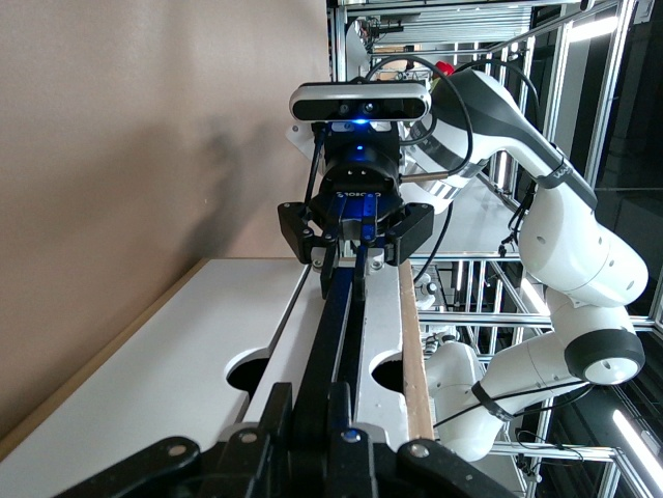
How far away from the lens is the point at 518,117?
439 mm

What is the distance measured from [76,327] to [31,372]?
37mm

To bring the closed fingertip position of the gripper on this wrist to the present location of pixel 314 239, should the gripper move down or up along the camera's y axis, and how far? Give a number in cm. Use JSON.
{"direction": "up", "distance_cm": 7.3}

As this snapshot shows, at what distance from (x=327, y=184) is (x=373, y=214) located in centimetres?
5.4

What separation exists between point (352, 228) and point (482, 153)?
0.23 m

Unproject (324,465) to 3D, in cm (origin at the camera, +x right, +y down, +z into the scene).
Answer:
(-0.3, 6.7, 12.7)

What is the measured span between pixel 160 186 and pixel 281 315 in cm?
15.7

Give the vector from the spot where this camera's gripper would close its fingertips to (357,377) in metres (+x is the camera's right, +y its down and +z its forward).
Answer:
(0.022, 0.001, 0.042)

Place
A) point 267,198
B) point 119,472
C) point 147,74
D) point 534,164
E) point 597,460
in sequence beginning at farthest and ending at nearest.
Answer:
1. point 597,460
2. point 267,198
3. point 534,164
4. point 147,74
5. point 119,472

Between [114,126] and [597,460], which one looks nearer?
[114,126]

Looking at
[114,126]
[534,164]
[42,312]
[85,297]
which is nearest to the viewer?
[42,312]

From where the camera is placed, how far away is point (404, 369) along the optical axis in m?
0.23

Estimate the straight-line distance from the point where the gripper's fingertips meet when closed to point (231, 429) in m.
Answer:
0.05

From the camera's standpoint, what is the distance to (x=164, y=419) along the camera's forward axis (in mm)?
205

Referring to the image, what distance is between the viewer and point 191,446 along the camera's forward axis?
0.11 m

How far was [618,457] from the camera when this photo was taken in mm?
1676

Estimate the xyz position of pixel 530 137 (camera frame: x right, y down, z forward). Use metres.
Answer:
(0.220, -0.130, 0.447)

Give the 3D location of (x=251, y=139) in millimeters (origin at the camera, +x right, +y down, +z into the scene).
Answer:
(-119, -162, 570)

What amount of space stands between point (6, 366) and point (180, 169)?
8.64 inches

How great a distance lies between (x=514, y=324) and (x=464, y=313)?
0.20 m

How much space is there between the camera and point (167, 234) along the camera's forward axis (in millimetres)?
353

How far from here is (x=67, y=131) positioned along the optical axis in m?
0.24

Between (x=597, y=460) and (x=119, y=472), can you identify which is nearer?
(x=119, y=472)

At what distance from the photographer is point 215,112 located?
448 millimetres

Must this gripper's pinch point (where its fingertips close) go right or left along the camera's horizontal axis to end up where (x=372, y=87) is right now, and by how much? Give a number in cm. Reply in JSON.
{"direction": "right", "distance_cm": 3.8}

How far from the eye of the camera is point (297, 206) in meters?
0.35
